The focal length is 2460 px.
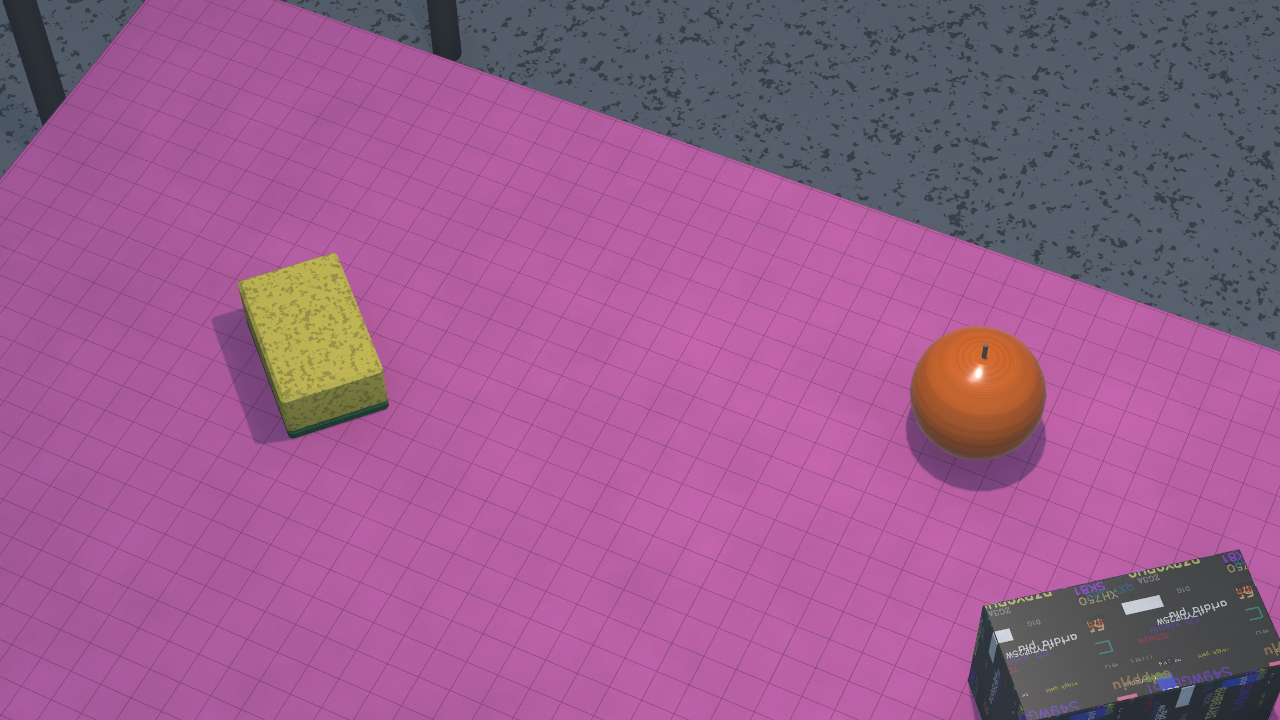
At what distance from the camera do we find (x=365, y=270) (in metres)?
1.38

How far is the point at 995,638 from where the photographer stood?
1149mm

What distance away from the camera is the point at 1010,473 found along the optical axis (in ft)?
4.24

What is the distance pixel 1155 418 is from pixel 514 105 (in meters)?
0.42

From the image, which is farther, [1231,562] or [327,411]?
[327,411]

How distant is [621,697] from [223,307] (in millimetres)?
330

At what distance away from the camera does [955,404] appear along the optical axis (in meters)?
1.25

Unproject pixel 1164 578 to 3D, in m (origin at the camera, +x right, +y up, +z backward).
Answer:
(0.249, -0.104, -1.166)

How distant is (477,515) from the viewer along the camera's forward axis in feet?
4.21

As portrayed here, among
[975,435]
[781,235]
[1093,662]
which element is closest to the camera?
[1093,662]

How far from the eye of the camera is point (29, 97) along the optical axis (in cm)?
239.5

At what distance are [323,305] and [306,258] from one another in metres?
0.07

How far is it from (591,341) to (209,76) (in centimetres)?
30.3

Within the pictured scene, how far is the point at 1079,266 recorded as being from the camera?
2.25 m

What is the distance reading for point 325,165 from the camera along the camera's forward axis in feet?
4.67

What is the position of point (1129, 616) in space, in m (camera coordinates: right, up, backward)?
(0.230, -0.120, -1.154)

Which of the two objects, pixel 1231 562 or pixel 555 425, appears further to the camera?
pixel 555 425

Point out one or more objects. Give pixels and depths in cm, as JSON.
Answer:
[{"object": "sponge", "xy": [313, 345], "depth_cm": 130.2}]
